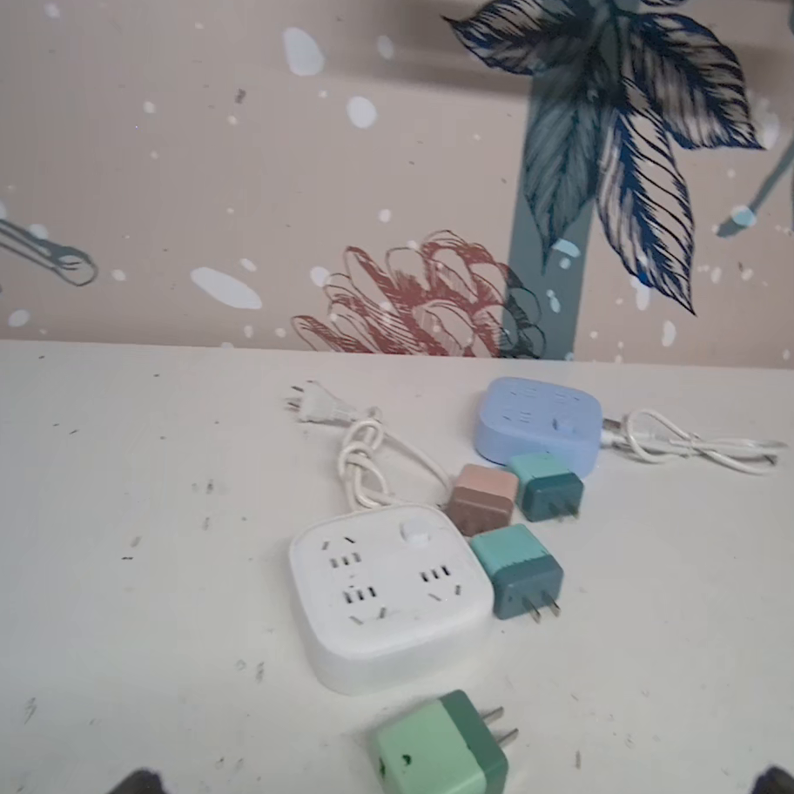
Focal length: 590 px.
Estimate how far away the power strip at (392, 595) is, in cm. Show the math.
Physical size ≈ 9.8 cm
Edge pixels: (302, 615), (487, 576)
Apparent size = √((487 − 302)² + (615 − 576)²) = 189 px
Distance = focal length × physical size ÷ apparent size = 590 × 9.8 ÷ 189 = 30.6 cm
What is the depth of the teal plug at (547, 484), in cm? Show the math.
Physical size ≈ 4.7 cm
Edge pixels: (537, 453), (558, 517)
Apparent size = √((558 − 537)² + (517 − 453)²) = 67 px
Distance = focal length × physical size ÷ apparent size = 590 × 4.7 ÷ 67 = 41.4 cm
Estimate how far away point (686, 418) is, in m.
0.559
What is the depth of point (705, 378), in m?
0.639
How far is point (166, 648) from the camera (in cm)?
29.7
